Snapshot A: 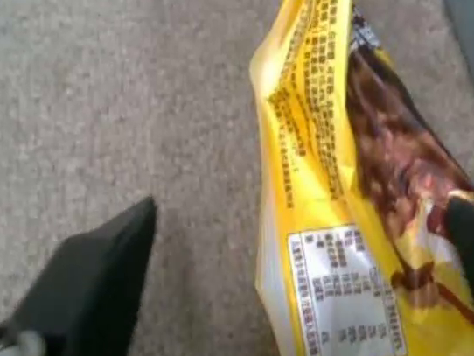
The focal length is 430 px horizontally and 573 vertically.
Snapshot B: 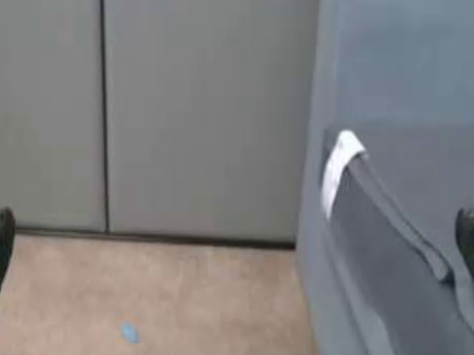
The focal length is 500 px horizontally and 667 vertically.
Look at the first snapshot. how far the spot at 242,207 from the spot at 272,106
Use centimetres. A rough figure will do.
It comes to 3 centimeters.
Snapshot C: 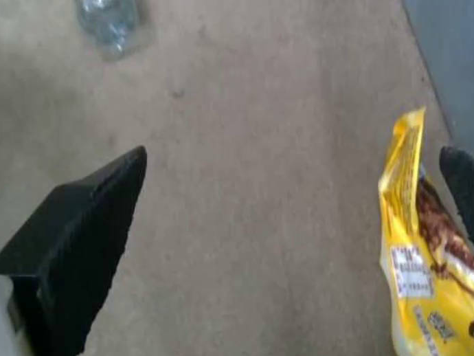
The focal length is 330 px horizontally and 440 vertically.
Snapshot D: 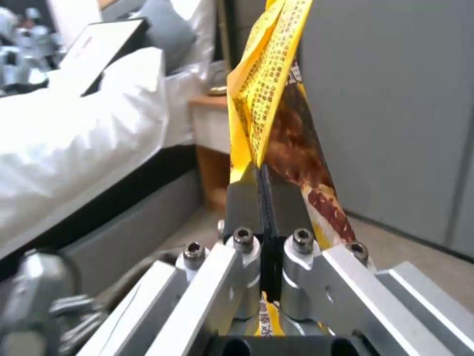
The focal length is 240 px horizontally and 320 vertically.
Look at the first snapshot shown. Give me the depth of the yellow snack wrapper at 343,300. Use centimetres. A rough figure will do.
About 12 centimeters from the camera.
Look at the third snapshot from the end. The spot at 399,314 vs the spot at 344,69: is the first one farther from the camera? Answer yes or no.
No
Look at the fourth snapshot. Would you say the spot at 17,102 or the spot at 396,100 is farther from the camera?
The spot at 17,102.
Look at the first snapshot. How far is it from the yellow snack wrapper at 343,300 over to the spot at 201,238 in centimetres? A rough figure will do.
It's about 5 centimeters.
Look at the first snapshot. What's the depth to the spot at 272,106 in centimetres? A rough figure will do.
About 14 centimeters.
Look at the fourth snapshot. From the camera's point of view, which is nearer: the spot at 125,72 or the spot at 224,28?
The spot at 125,72 sits closer.
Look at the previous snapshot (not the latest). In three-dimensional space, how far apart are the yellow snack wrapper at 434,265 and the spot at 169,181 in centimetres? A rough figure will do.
My estimate is 23 centimeters.
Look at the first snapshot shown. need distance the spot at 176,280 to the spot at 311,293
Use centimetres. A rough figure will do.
Best guess: 4 centimeters.
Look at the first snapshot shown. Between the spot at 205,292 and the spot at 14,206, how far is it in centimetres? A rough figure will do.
I'd say 6 centimeters.
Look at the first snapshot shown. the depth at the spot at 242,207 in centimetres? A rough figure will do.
Looks like 14 centimeters.
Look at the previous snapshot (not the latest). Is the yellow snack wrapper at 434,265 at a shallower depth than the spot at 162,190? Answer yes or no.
Yes
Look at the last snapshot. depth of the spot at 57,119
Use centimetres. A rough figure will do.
Around 80 centimeters.
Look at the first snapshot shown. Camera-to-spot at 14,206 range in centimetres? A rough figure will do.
It's about 13 centimeters away.
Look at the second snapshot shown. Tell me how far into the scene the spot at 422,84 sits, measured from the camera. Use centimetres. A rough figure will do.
Roughly 79 centimeters from the viewpoint.
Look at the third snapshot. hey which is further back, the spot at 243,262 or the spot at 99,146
The spot at 99,146.
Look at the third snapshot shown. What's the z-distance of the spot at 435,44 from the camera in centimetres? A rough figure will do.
Maybe 32 centimeters.
